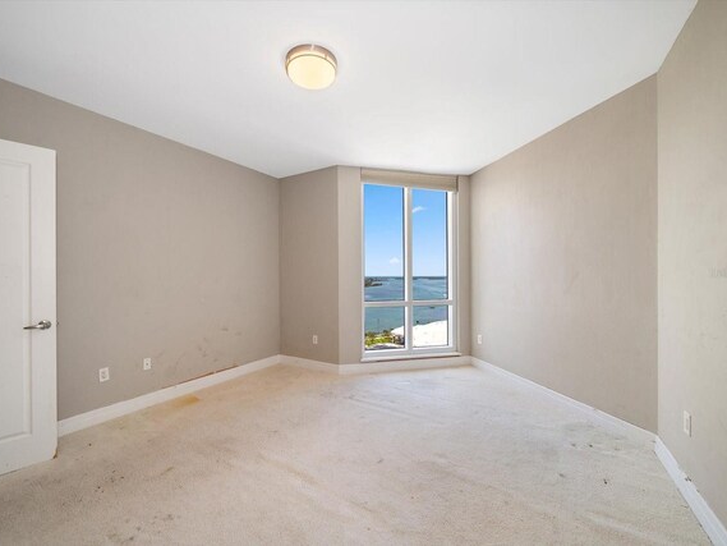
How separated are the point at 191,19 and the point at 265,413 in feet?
9.07

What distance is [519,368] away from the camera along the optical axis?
3.51 m

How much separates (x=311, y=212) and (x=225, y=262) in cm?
123

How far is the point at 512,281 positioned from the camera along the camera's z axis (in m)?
3.61

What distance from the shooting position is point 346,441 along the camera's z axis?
7.42ft

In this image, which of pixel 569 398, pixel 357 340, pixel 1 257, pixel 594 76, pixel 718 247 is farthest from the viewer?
pixel 357 340

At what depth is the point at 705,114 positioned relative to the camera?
1637mm

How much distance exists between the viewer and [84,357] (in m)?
2.38

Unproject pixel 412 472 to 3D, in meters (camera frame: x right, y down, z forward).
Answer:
(0.29, 1.21, 1.93)

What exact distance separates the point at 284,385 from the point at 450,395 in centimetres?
174

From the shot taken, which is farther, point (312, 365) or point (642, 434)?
point (312, 365)

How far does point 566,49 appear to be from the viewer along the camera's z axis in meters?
1.93

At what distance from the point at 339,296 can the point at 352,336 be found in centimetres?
53

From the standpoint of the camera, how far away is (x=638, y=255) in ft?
7.70

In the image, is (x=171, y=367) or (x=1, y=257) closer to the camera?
(x=1, y=257)

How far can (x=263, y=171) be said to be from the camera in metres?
4.01

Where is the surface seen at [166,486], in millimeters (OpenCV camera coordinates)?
(-1122, 1212, 1732)

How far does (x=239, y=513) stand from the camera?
155cm

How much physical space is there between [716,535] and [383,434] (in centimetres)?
168

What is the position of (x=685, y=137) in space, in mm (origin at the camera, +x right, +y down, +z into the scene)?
(1766, -745, 1828)

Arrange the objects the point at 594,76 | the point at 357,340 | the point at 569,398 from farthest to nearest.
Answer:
the point at 357,340
the point at 569,398
the point at 594,76

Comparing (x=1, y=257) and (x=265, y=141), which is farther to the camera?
(x=265, y=141)

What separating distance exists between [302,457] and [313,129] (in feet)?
8.71
